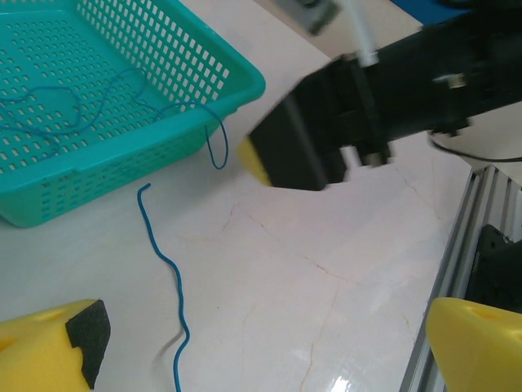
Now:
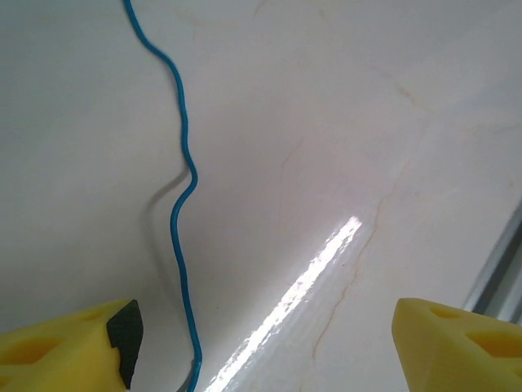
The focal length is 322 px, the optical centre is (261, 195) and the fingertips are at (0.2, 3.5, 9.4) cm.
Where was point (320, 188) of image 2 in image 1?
[270, 335]
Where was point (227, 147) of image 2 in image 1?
[207, 313]
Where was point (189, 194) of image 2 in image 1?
[185, 345]
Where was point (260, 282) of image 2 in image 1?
out of view
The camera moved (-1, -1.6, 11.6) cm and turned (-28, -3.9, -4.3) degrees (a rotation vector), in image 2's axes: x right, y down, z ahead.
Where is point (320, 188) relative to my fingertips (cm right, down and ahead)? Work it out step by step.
Same point in image 1: (270, 335)
Lens distortion: small
With the camera's turn undone = (270, 335) rotated by (28, 3.9, 4.3) degrees = (287, 171)
Parallax in x = 287 - 320 = -33 px
Pixels from centre = 287 - 261 = 26 px
Depth = (focal length × move right - pixels from centre × move ahead) / parallax = (322 × (-1) - 26 × 11.6) / (-33) = (-322 - 301.6) / (-33) = -623.6 / (-33) = 18.9 cm
Right of the camera = (x - centre x) × depth / focal length = (320 - 261) × 18.9 / 322 = 3.5 cm
Down from the camera = (y - centre y) × depth / focal length = (188 - 195) × 18.9 / 322 = -0.4 cm
Offset = (right, down, depth) - fingertips = (3.5, -0.4, 18.9) - (0.2, 3.5, 9.4) = (3.3, -3.9, 9.5) cm
Between the fingers? no
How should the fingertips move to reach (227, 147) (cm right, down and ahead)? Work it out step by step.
Same point in image 1: (207, 313)
Lens distortion: small
With the camera's turn undone = (207, 313) rotated by (28, 3.9, 4.3) degrees = (229, 147)
Parallax in x = 229 - 227 = 2 px, too small to triangulate
Depth ≈ 16.5 cm
Right of the camera = (x - centre x) × depth / focal length = (227 - 261) × 16.5 / 322 = -1.7 cm
Down from the camera = (y - centre y) × depth / focal length = (147 - 195) × 16.5 / 322 = -2.5 cm
Offset = (right, down, depth) - fingertips = (-1.7, -2.5, 16.5) - (0.2, 3.5, 9.4) = (-1.9, -6.0, 7.1) cm
Between the fingers? no
